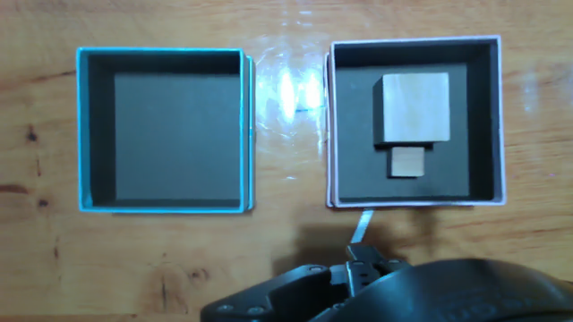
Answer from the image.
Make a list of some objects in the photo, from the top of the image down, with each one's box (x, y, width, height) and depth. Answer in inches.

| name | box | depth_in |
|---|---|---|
| teal square box | [77, 47, 178, 167] | 16.9 |
| small wooden cube | [382, 72, 68, 71] | 14.3 |
| small wooden cube | [390, 147, 34, 30] | 15.5 |

